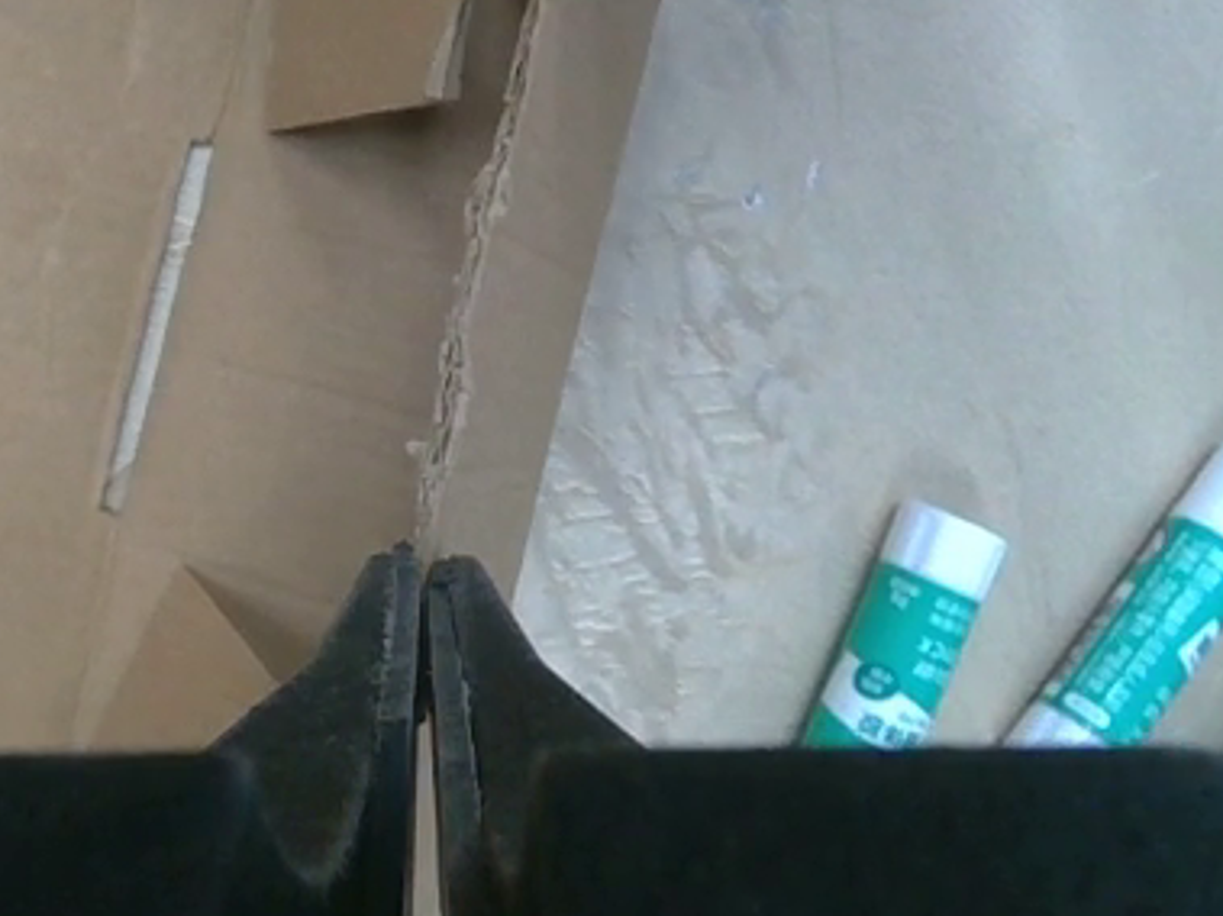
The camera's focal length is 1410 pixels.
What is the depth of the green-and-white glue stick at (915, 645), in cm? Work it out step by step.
Actual size ≈ 1.8 cm
Edges: (854, 619), (952, 661)
Size in the image = √((952 − 854)² + (661 − 619)²) = 107 px
Depth = focal length × actual size ÷ size in the image = 1410 × 1.8 ÷ 107 = 23.7 cm
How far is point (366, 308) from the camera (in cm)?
21.4
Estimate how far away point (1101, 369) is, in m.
0.280
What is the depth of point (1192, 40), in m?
0.281
